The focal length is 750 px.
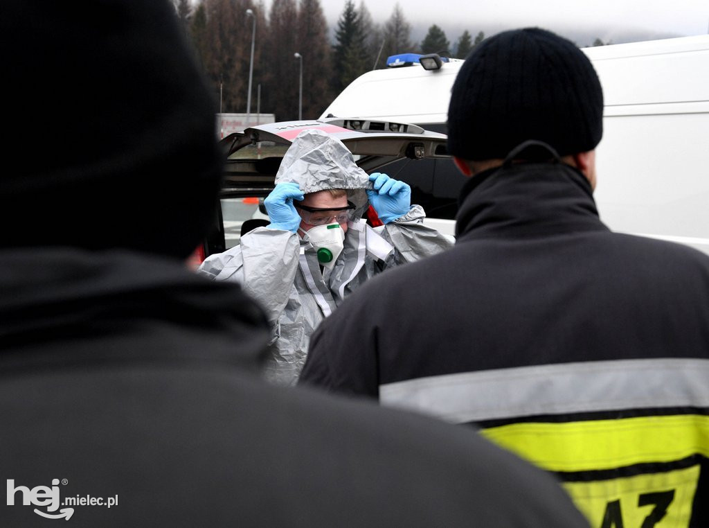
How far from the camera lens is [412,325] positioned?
4.45ft

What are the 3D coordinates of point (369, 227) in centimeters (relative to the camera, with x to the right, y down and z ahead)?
(7, -17, 347)

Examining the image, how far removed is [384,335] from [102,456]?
0.84 m

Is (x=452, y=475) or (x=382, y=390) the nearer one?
(x=452, y=475)

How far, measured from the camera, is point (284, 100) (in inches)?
2415

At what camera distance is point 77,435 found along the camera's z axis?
0.56 m

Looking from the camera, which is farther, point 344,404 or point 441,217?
point 441,217

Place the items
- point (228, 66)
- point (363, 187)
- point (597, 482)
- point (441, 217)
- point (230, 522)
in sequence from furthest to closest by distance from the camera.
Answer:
1. point (228, 66)
2. point (441, 217)
3. point (363, 187)
4. point (597, 482)
5. point (230, 522)

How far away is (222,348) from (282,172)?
116 inches

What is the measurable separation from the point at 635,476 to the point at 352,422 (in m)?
0.91

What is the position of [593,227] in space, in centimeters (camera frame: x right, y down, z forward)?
(46, -7, 143)

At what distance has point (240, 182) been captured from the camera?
492 centimetres

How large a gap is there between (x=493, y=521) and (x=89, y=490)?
0.32m

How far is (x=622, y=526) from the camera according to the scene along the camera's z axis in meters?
1.32

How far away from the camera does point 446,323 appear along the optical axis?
134cm

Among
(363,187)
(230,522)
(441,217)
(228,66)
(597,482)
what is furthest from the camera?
(228,66)

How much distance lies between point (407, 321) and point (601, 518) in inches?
19.1

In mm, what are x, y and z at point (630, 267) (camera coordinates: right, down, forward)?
(506, 7, 1372)

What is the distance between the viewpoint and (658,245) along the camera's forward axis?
1419 mm

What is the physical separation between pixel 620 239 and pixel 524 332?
0.91 feet

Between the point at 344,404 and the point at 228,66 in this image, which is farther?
the point at 228,66

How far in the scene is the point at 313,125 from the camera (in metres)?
4.17

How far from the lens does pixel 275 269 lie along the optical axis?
2.97 meters
